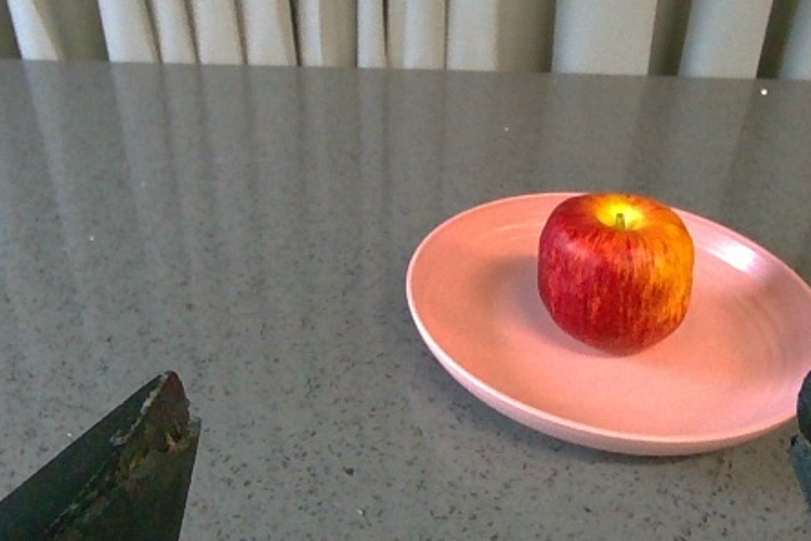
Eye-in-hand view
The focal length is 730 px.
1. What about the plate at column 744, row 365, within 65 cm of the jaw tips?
Yes.
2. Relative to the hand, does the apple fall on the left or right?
right
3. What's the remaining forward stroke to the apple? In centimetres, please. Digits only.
17.8
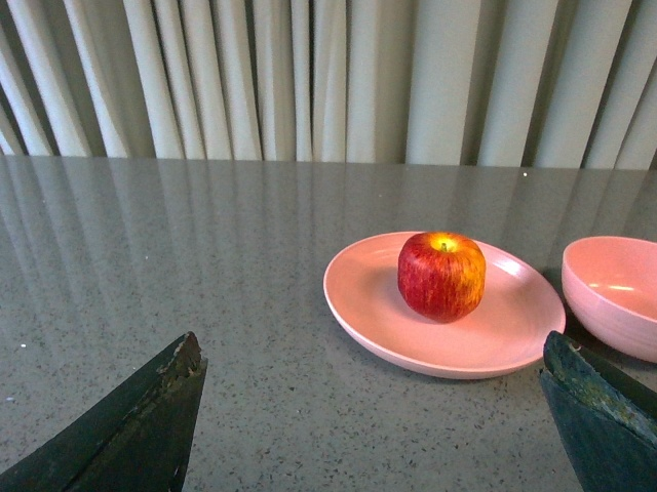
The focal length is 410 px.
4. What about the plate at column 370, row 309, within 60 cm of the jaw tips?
Yes.
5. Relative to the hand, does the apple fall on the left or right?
right
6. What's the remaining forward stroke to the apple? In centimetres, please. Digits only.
17.8
